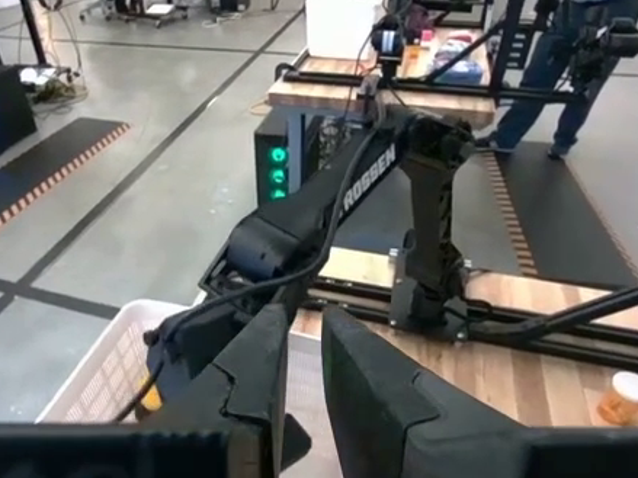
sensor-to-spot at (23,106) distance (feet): 10.0
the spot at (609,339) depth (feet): 2.6
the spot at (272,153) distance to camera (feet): 7.3
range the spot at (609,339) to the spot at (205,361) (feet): 2.3
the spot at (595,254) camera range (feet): 7.7
